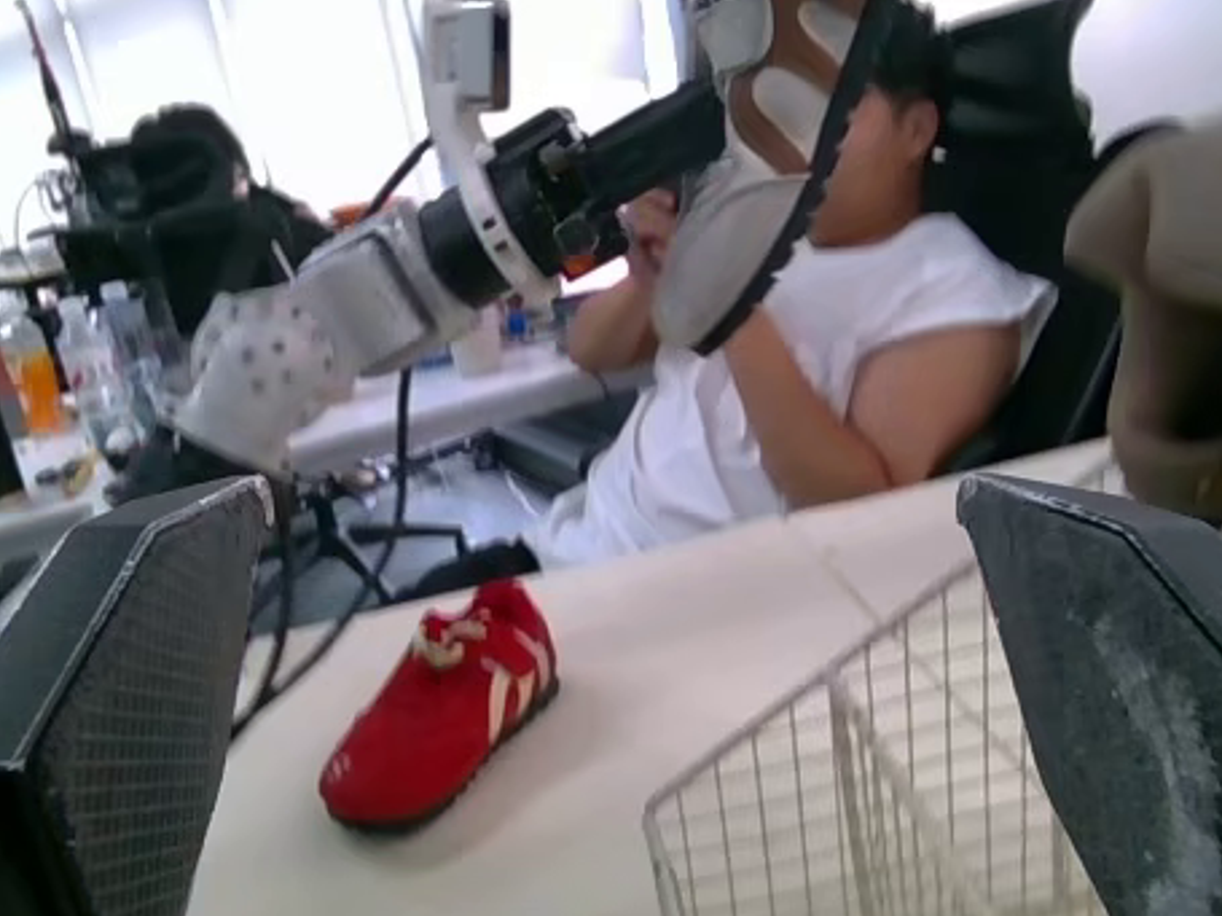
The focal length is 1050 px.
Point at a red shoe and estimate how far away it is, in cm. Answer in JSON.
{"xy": [474, 678], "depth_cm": 54.2}
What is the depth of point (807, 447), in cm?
100.6
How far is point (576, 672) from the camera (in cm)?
61.8
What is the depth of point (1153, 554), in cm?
7.3
